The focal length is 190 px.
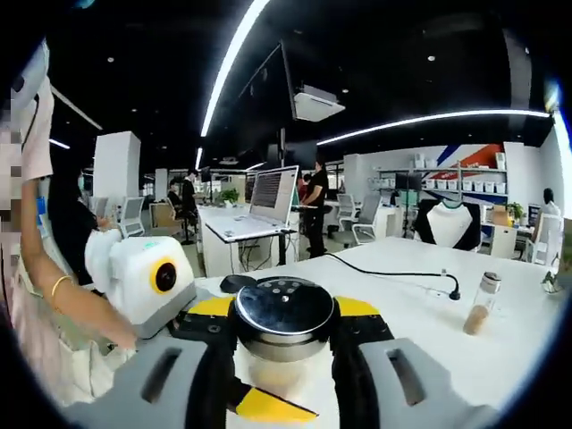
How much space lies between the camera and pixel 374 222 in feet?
6.383

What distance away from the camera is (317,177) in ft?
7.229

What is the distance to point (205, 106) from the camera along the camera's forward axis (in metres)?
3.208

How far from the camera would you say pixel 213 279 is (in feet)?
1.659

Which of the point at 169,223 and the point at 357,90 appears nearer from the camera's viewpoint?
the point at 357,90

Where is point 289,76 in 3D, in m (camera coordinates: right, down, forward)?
(0.018, -0.455, 0.503)

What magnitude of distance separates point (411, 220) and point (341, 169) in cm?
299.1

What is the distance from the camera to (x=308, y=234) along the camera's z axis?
2.372 m

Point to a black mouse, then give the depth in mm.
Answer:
(236, 284), 450 mm

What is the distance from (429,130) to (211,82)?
16.652ft

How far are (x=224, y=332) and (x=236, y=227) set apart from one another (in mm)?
679

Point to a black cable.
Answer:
[393,273]

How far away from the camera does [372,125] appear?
3485mm

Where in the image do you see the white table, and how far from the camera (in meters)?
[420,313], 0.294 meters

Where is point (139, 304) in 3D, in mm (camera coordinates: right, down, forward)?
(-92, 58, 84)

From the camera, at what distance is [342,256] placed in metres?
0.726

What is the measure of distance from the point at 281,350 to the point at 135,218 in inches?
115.15

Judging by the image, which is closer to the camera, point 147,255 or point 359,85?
point 147,255

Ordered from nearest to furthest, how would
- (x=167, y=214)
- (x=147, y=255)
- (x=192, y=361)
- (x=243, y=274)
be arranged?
1. (x=192, y=361)
2. (x=147, y=255)
3. (x=243, y=274)
4. (x=167, y=214)

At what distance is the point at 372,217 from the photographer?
2001mm
